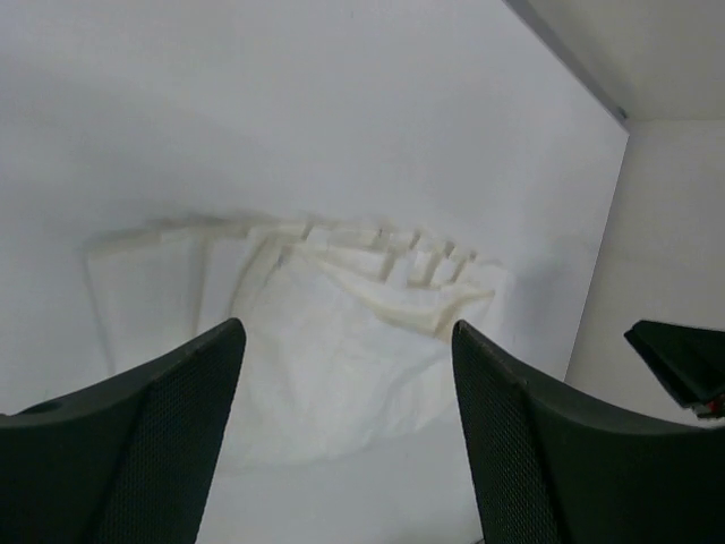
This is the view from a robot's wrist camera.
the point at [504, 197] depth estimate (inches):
20.4
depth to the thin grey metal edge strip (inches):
21.3
